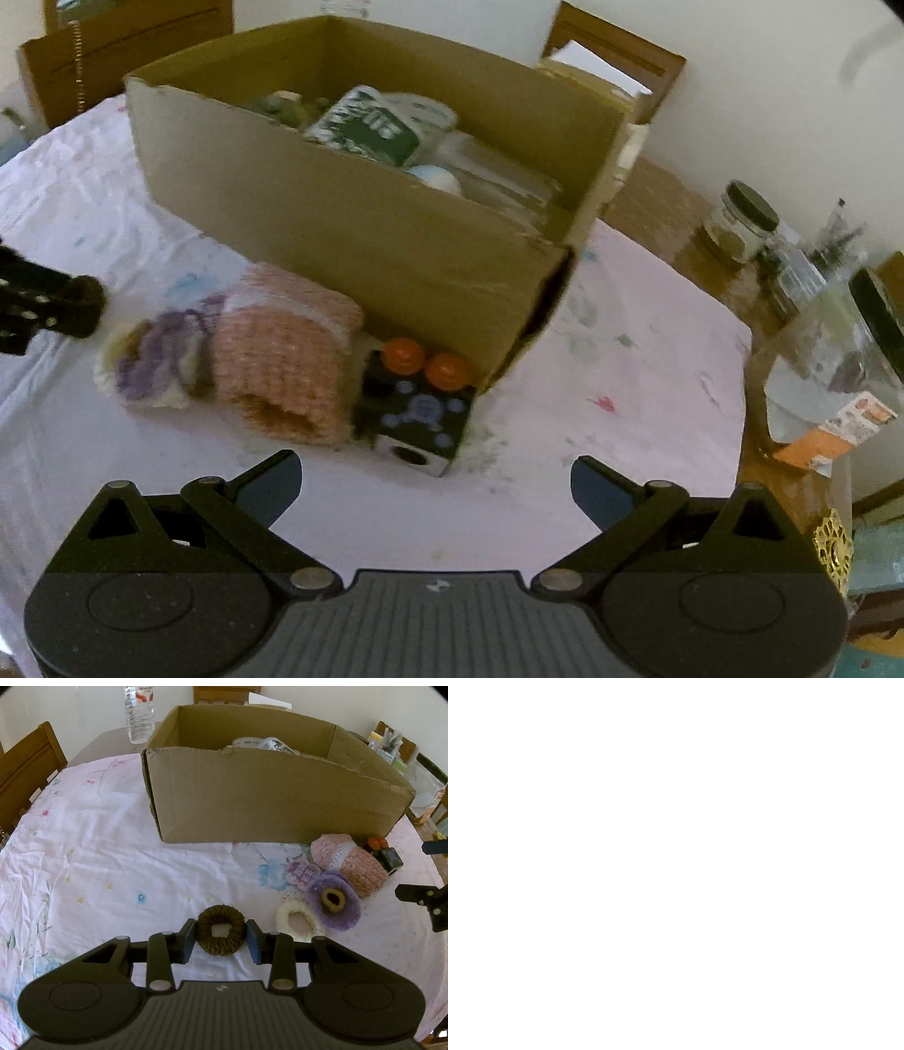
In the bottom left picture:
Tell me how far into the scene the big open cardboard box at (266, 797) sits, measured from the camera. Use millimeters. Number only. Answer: 167
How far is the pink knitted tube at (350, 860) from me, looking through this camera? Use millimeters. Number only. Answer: 166
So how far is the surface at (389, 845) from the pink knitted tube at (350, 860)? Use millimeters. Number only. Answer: 160
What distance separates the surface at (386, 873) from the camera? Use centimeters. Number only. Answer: 15.8
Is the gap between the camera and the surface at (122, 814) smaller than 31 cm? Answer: Yes.
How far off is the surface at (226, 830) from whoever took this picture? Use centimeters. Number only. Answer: 20.2
